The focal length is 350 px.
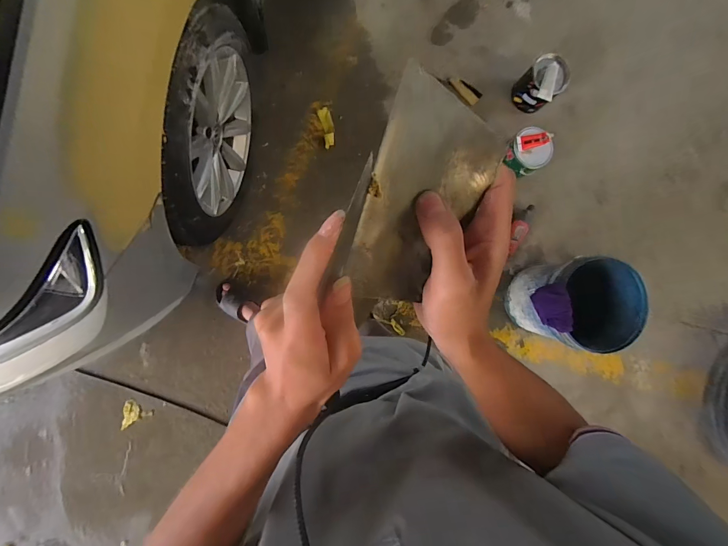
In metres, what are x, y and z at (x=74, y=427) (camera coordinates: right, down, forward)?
(-1.066, 0.570, 1.270)

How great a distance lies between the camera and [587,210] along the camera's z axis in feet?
4.92

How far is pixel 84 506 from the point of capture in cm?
127.8

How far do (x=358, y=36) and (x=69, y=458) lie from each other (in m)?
1.93

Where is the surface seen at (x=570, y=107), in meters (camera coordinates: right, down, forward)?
(0.849, -0.679, 1.417)

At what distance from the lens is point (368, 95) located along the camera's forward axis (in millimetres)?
1457

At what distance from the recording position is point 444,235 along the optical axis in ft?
0.64

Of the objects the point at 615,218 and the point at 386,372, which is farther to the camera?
the point at 615,218

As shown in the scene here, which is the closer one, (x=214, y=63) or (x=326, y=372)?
(x=326, y=372)

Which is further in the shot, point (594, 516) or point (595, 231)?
point (595, 231)

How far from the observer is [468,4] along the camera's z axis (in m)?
1.50

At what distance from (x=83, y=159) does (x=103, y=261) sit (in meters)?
0.19

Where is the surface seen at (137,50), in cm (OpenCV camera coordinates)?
(-39.1, -38.4, 59.6)

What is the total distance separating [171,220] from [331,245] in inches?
32.08

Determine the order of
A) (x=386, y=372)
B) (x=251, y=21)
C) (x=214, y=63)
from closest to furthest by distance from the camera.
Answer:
(x=386, y=372)
(x=214, y=63)
(x=251, y=21)

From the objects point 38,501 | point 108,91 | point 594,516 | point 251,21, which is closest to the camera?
point 594,516

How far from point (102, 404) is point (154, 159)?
1084mm

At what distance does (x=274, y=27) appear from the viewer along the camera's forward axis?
1.29m

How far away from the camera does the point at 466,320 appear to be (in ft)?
0.72

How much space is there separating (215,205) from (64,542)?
1386 millimetres

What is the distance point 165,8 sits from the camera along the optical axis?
0.61m

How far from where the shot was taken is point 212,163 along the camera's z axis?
1010 millimetres

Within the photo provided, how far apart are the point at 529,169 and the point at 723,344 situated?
51.73 inches
